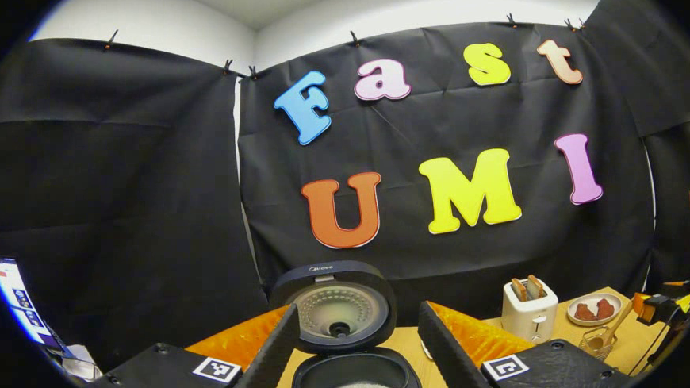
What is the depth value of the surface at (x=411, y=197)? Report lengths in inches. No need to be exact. 33 in
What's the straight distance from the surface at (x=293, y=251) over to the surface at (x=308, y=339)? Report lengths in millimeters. 582 mm
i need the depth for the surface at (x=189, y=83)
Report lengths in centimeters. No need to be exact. 85 cm
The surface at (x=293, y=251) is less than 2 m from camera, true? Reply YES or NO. YES
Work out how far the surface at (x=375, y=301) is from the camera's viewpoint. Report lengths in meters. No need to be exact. 0.39 m
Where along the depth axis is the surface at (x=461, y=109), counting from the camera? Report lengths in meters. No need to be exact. 0.80 m
